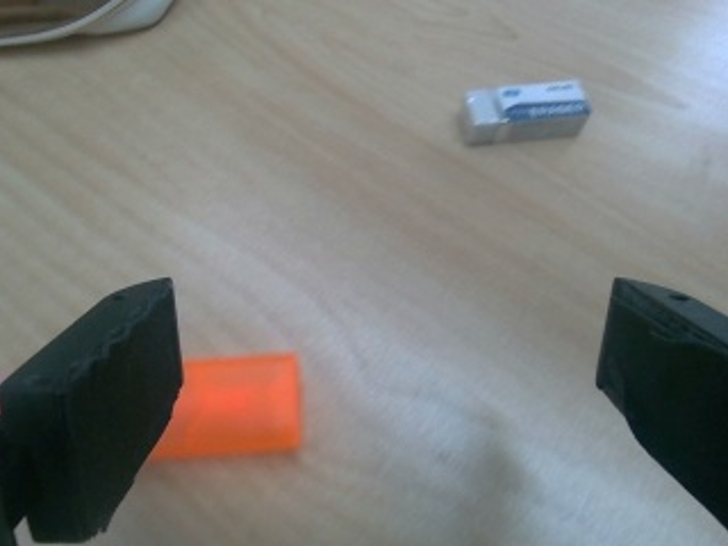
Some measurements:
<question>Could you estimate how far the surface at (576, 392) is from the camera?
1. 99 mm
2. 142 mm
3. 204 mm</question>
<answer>2</answer>
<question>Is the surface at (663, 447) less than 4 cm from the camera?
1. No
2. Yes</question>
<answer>1</answer>
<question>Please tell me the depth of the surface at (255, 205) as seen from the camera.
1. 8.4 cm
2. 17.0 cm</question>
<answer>2</answer>
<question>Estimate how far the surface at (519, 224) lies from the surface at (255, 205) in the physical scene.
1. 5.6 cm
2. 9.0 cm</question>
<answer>2</answer>
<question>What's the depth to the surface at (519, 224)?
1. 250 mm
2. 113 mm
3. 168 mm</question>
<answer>3</answer>
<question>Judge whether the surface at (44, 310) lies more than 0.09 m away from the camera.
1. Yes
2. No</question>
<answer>1</answer>
